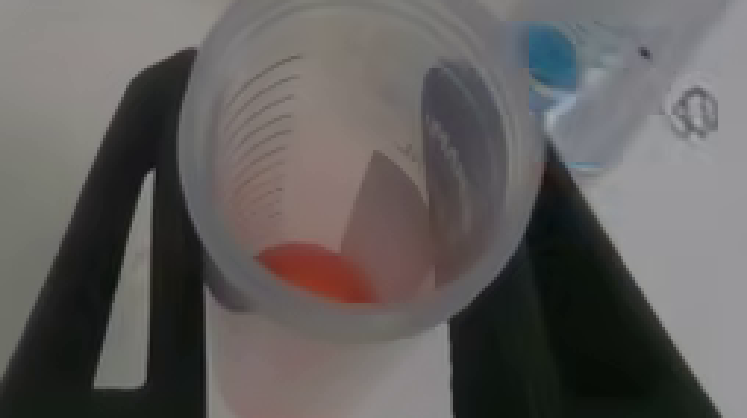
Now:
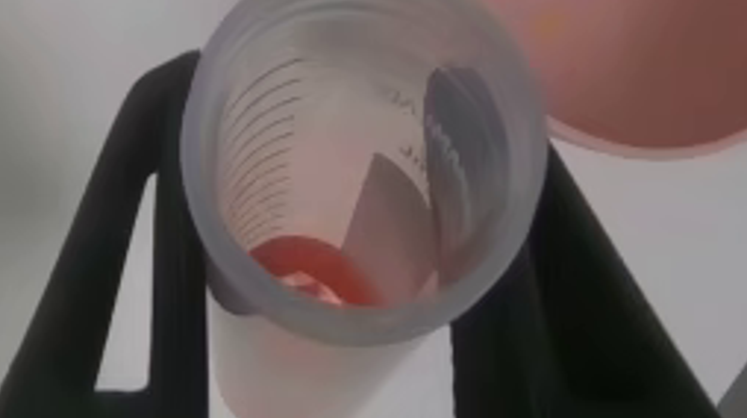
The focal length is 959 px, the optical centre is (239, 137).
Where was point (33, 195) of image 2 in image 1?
out of view
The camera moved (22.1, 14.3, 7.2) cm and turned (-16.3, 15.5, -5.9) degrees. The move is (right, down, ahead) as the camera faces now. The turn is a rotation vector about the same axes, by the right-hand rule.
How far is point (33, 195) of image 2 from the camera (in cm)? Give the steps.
Same point in image 1: out of view, so can't triangulate
Depth by eye ≈ 26.6 cm
